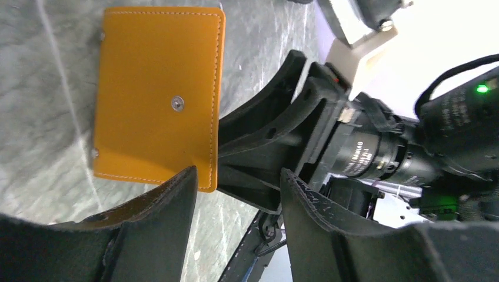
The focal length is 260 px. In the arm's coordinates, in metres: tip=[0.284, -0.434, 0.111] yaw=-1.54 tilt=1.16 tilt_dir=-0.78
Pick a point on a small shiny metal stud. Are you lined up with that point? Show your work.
Small shiny metal stud: at (175, 104)
Spot straight below the gripper: (137, 151)
Error right in the picture ≈ -0.010 m (measured in the arm's xy plane; from this camera angle, the point appears right of the landing spot)
Error up in the picture ≈ 0.039 m
Picture right, in the arm's axes = (cos(yaw), sin(yaw)) = (cos(-1.54), sin(-1.54)) = (0.031, -1.000)
Picture up, in the arm's axes = (-sin(yaw), cos(yaw)) = (1.000, 0.031)
Move = error right × picture right + error up × picture up = -0.010 × (0.031, -1.000) + 0.039 × (1.000, 0.031) = (0.039, 0.011) m
New position = tip + move = (0.284, -0.434) + (0.039, 0.011) = (0.323, -0.423) m
Length of the move = √(0.039² + 0.011²) = 0.041 m
Lined up (within 0.02 m)? 0.041 ≥ 0.02, so no
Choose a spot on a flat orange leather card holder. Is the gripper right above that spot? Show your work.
Flat orange leather card holder: at (158, 88)
Spot straight below the gripper: (137, 151)
Error right in the picture ≈ -0.013 m (measured in the arm's xy plane; from this camera angle, the point appears right of the landing spot)
Error up in the picture ≈ 0.048 m
Picture right, in the arm's axes = (cos(yaw), sin(yaw)) = (cos(-1.54), sin(-1.54)) = (0.031, -1.000)
Picture up, in the arm's axes = (-sin(yaw), cos(yaw)) = (1.000, 0.031)
Move = error right × picture right + error up × picture up = -0.013 × (0.031, -1.000) + 0.048 × (1.000, 0.031) = (0.048, 0.014) m
New position = tip + move = (0.284, -0.434) + (0.048, 0.014) = (0.332, -0.420) m
Length of the move = √(0.048² + 0.014²) = 0.050 m
Lined up (within 0.02 m)? 0.050 ≥ 0.02, so no
